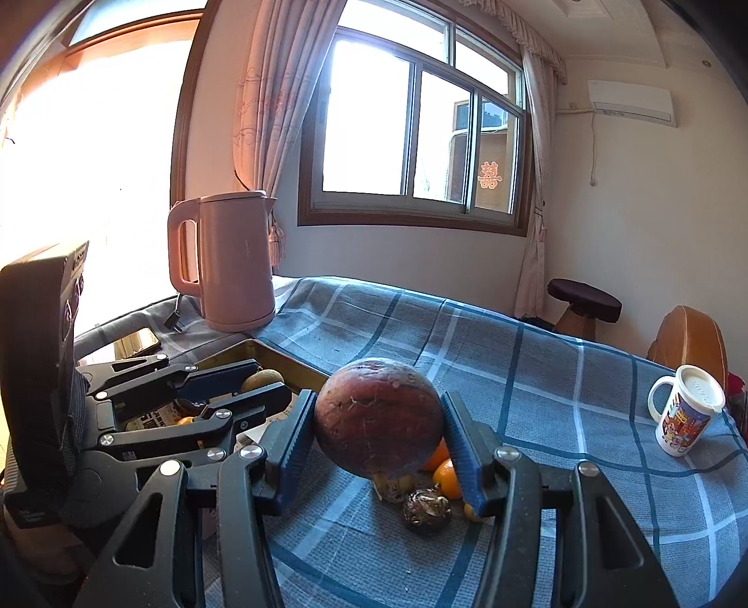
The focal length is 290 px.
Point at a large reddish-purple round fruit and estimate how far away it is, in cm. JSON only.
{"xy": [377, 410], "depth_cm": 9.1}
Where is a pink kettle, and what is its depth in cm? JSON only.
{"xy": [234, 273], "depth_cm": 42.3}
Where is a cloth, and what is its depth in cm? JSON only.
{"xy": [567, 400], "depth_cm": 31.9}
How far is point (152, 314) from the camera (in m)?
0.42
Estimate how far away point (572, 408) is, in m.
0.31
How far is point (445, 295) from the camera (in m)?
1.82
